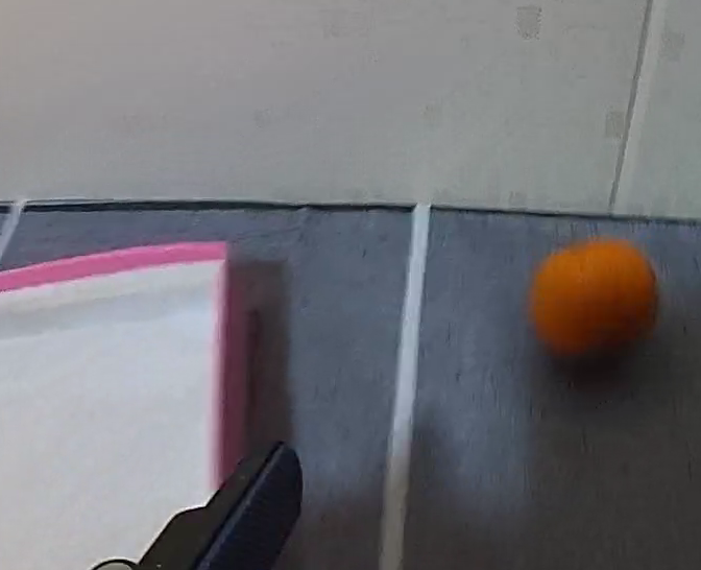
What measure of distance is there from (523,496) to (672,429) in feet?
0.162

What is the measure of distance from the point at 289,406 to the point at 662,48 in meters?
0.160

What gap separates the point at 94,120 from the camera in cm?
23.9

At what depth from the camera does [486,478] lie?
0.169m

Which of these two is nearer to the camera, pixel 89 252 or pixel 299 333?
pixel 299 333

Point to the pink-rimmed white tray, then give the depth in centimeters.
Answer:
(47, 405), 20.8 centimeters

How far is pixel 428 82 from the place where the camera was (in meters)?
0.200

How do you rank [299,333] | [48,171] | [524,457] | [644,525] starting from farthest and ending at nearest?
[48,171], [299,333], [524,457], [644,525]

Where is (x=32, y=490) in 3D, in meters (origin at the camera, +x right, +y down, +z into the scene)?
(-0.110, 0.066, 0.188)

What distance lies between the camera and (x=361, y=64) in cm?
20.1

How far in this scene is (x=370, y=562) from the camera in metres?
0.159

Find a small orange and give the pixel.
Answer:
(595, 308)

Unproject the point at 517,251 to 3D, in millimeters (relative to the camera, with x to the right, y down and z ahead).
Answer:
(59, -12, 220)

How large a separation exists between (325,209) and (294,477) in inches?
5.83

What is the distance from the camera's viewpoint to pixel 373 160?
23.0 cm

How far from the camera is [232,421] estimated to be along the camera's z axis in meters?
0.173

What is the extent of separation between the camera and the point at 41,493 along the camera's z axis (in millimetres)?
187

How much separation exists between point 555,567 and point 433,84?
0.493 ft

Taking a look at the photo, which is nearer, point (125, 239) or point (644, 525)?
point (644, 525)
